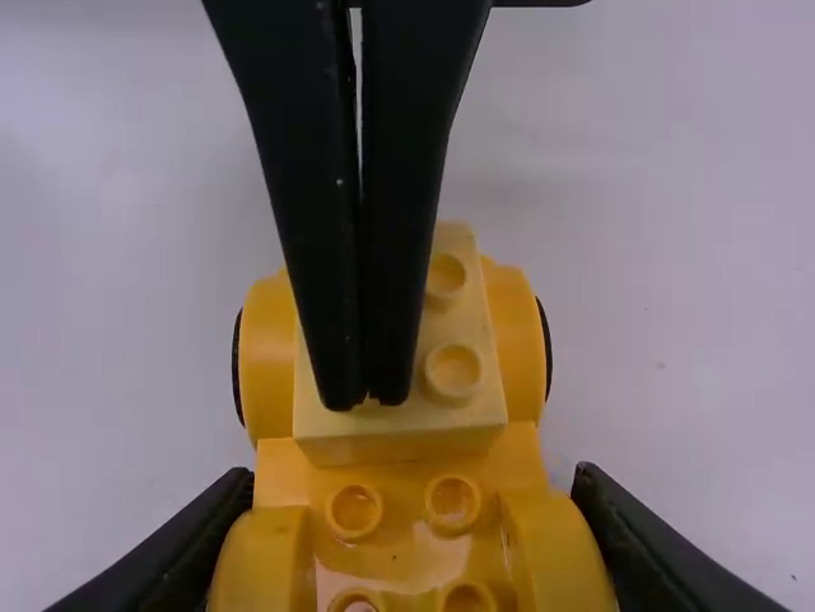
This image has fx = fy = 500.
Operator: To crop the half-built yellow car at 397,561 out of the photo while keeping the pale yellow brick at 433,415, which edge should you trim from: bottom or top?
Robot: Bottom.
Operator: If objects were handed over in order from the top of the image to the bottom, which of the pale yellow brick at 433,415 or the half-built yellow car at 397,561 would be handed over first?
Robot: The pale yellow brick.
